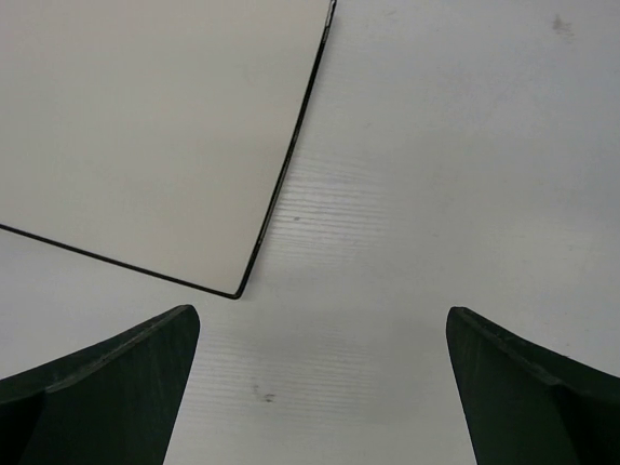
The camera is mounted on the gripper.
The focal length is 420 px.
lateral move to align with the white square plate near (x=137, y=130) - Left: 133 millimeters.
the white square plate near (x=137, y=130) depth estimate - 288 millimeters.
